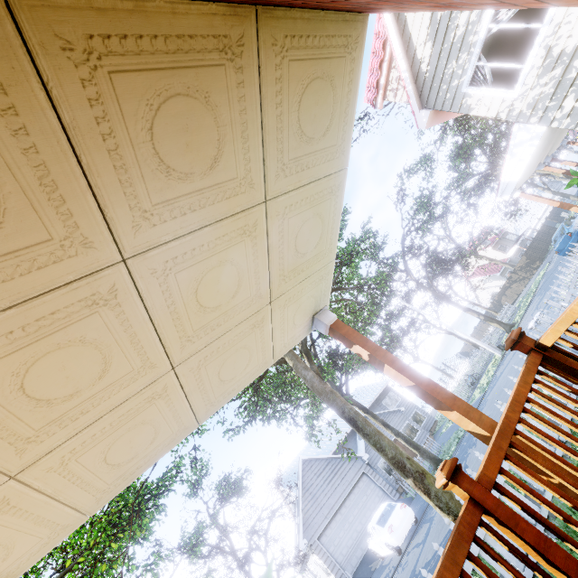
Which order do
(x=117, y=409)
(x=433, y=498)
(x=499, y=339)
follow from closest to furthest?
(x=117, y=409) → (x=433, y=498) → (x=499, y=339)

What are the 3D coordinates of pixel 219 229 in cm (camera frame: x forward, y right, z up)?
(187, -45, 38)

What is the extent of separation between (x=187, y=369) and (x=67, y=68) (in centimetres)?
191

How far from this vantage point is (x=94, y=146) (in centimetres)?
120

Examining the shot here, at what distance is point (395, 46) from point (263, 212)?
32.2 feet

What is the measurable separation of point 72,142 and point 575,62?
33.3ft

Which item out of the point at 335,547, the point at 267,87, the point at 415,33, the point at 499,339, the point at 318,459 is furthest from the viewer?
the point at 499,339

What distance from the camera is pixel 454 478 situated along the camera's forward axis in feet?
4.95

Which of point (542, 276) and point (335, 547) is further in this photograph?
point (542, 276)

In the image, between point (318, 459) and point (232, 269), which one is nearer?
point (232, 269)

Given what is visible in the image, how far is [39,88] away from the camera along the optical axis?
1011mm

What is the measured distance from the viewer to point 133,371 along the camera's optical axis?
1.91m

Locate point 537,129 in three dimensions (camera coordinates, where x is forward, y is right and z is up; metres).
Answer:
(7.48, 6.44, 4.13)

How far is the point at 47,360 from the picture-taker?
147cm

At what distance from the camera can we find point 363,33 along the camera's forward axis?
1.98m

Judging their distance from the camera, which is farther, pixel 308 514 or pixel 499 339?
pixel 499 339

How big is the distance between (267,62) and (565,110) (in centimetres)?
919

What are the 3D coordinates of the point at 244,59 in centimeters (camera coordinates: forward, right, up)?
(147, -23, 117)

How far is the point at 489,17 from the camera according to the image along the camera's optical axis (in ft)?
23.4

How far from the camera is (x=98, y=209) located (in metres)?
1.32

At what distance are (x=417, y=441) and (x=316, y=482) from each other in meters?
11.9

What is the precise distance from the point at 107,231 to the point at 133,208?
0.17 m

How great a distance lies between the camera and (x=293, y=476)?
93.3 ft
